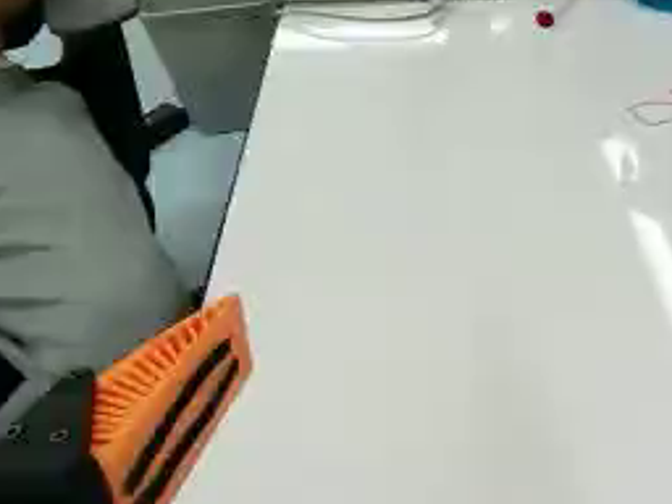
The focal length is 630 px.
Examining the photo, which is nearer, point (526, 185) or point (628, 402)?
point (628, 402)

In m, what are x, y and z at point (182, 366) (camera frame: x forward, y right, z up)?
(0.163, -0.033, -0.026)

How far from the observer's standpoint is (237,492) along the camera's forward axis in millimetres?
253

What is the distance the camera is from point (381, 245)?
33.6 centimetres

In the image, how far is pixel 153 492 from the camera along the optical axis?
15.5 centimetres

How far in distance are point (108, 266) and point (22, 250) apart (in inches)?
2.85

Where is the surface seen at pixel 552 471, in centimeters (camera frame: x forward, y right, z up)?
(23.9, 8.3, -8.4)

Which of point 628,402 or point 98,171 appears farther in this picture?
point 98,171

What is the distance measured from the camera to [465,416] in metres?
0.26

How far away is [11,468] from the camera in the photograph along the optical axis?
125 mm

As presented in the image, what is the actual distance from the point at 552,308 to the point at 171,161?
1.47 metres

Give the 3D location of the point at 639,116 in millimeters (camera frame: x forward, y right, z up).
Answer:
(392, 206, 91)

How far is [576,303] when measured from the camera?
29.2cm

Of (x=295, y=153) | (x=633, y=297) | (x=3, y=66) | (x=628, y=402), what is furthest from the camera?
(x=3, y=66)

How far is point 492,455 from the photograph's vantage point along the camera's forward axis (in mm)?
247

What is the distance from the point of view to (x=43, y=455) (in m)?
0.13

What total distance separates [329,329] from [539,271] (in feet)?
0.35

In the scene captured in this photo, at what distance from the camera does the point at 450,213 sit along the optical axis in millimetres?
349

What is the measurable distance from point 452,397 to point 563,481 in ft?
0.18

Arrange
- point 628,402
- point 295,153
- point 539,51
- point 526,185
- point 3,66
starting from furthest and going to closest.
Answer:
point 3,66 → point 539,51 → point 295,153 → point 526,185 → point 628,402

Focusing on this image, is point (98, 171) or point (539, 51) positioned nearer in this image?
point (539, 51)

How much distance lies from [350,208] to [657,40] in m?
0.31

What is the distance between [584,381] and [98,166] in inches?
21.42
